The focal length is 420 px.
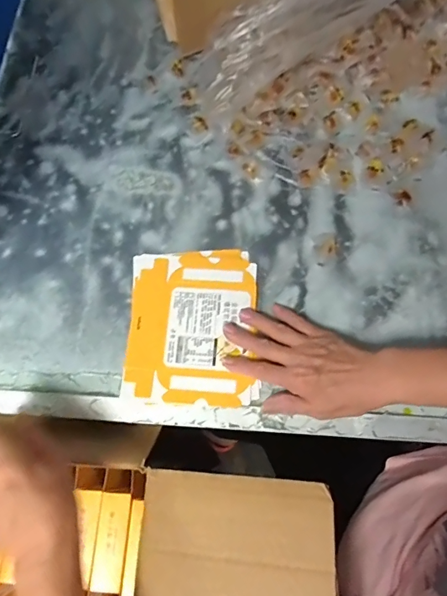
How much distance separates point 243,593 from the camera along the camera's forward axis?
1.163 feet

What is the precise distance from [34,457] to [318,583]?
25.7cm

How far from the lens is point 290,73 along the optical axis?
56.4 cm

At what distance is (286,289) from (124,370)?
20.4 centimetres

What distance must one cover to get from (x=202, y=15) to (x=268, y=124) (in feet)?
0.600

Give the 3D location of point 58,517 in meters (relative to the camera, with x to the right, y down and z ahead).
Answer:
(-0.132, 0.176, 0.339)

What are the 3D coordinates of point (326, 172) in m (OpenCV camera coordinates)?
(0.127, -0.156, 0.526)

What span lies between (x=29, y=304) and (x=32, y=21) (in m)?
0.469

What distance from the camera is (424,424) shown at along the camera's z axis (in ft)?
1.440

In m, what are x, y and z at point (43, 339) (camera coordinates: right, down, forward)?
(-0.205, 0.047, 0.484)

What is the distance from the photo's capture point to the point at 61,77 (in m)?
0.614

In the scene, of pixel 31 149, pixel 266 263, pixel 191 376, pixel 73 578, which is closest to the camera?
pixel 73 578

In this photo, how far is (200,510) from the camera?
381 mm

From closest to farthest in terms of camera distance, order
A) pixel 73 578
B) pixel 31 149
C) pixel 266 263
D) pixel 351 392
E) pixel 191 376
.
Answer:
pixel 73 578
pixel 351 392
pixel 191 376
pixel 266 263
pixel 31 149

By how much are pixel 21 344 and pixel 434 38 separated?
0.714 metres

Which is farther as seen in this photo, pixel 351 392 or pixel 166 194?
pixel 166 194

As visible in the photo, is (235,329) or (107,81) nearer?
(235,329)

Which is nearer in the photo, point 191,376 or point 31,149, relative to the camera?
point 191,376

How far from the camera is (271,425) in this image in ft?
1.451

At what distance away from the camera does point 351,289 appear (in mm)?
493

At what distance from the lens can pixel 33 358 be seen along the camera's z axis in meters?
0.477

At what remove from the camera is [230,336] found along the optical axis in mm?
462

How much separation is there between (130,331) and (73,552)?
0.712ft
